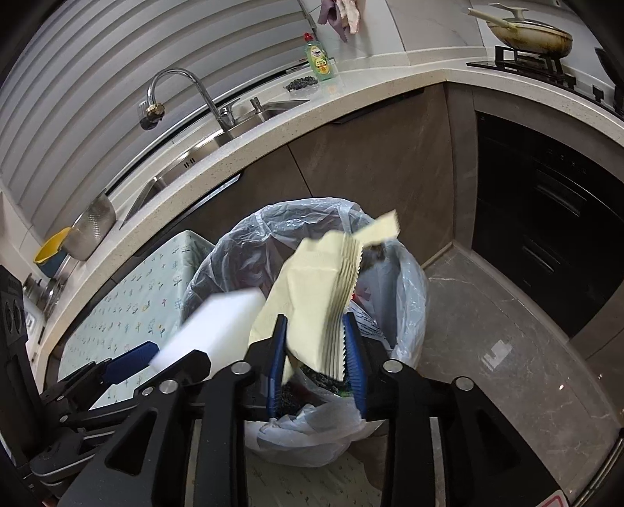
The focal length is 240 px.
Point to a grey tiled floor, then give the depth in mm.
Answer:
(507, 351), 626 mm

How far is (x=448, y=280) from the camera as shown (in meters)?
0.91

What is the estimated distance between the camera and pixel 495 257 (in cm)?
74.6

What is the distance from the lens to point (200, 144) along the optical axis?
758 mm

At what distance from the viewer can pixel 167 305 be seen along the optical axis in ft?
0.91

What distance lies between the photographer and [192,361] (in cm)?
11.6

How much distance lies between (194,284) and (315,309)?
0.20 m

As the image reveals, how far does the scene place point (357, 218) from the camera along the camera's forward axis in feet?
0.80

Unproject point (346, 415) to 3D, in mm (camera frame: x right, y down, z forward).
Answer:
(21, 98, 131)

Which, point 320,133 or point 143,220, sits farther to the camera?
point 320,133

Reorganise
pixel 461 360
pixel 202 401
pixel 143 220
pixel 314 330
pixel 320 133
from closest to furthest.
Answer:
pixel 202 401, pixel 314 330, pixel 143 220, pixel 320 133, pixel 461 360

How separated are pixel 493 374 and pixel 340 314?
2.862 ft

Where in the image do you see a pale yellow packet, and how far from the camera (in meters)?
(312, 273), 0.121 meters

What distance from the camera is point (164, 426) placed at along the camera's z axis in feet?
0.15

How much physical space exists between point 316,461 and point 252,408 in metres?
0.20

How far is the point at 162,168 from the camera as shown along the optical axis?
0.78 m

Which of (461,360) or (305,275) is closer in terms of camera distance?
(305,275)

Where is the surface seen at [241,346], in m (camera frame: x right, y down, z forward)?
(-0.051, 0.060, 0.159)

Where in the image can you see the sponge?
(218, 324)

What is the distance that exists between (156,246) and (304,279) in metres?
0.45
